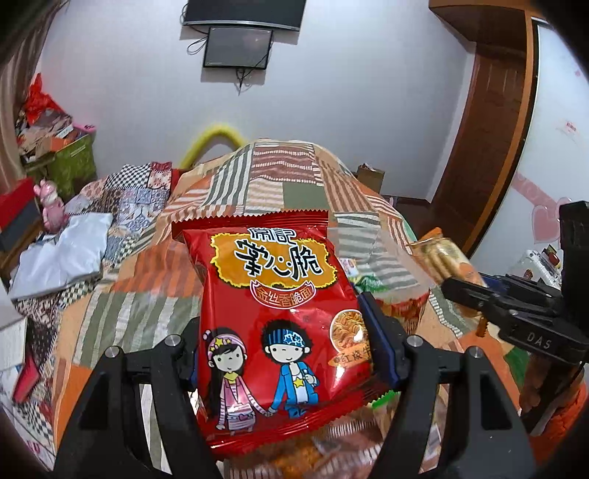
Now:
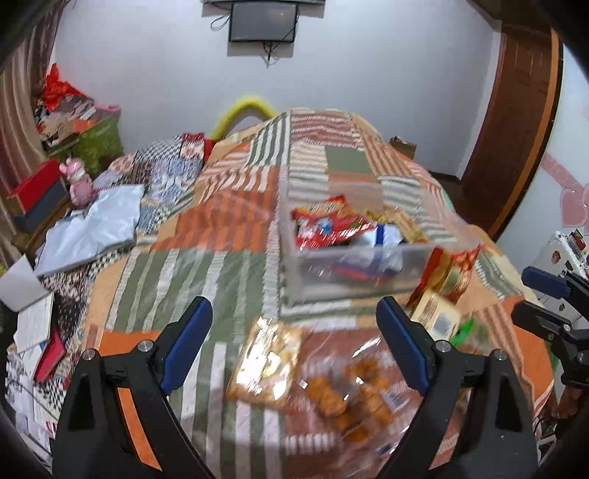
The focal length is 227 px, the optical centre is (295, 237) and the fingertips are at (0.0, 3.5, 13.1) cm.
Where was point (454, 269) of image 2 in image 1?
[397, 318]
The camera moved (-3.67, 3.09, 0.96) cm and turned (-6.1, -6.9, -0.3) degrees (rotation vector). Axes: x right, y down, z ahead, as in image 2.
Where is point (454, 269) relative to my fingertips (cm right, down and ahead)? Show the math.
Same point in image 1: (397, 318)
Lens distortion: too large to triangulate
Depth ≈ 19.5 cm
Right of the camera ≈ 16.8 cm
Down from the camera ≈ 3.3 cm
Offset = (right, down, depth) − fingertips = (16.8, 3.3, 19.5) − (0.0, 3.5, 13.1) = (16.8, -0.2, 6.4) cm
Is that point where the fingertips would close? no
